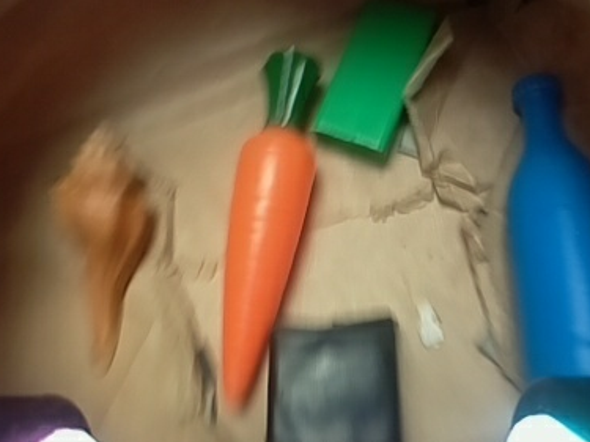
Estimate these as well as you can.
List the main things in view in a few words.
Carrot, green block, blue bottle, shell-like object, dark square object
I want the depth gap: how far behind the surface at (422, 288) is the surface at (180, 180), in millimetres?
About 29 mm
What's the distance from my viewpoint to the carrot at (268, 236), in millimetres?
About 193 mm
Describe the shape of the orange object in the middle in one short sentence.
It is long and tapers to a narrow, rounded tip.
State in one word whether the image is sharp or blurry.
Blurry
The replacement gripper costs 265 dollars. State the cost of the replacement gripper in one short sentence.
The replacement gripper costs 265 dollars.
